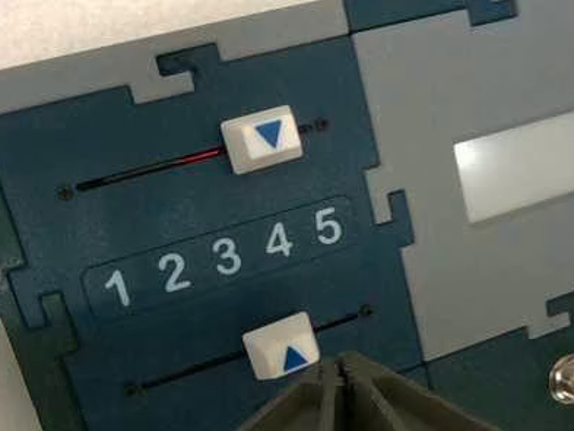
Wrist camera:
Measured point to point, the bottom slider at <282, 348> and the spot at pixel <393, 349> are 3.8 cm apart.
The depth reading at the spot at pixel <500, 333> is 19.7 cm.
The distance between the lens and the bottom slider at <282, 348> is 17.1 cm.
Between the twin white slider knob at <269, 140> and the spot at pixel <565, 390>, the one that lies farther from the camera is the spot at pixel <565, 390>.
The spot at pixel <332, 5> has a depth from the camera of 17.8 cm.
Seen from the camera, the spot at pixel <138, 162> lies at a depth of 16.7 cm.
